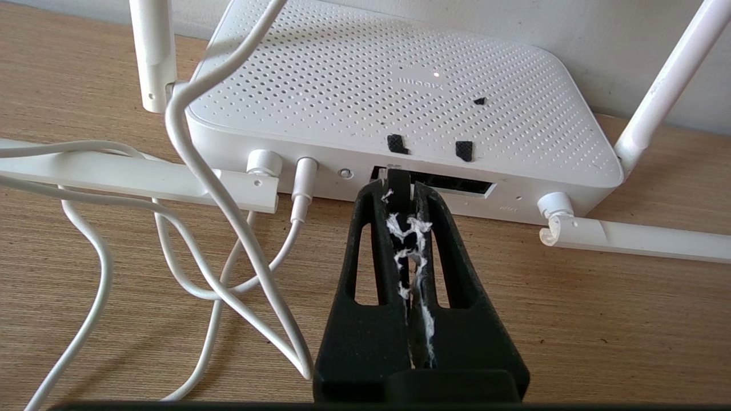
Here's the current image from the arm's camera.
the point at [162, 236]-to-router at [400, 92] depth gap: 3.9 cm
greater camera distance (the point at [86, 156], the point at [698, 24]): the point at [698, 24]
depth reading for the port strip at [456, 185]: 17.3 cm
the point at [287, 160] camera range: 15.7 cm
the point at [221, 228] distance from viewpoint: 16.1 cm
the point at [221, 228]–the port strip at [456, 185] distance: 10.7 cm
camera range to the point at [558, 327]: 16.2 cm
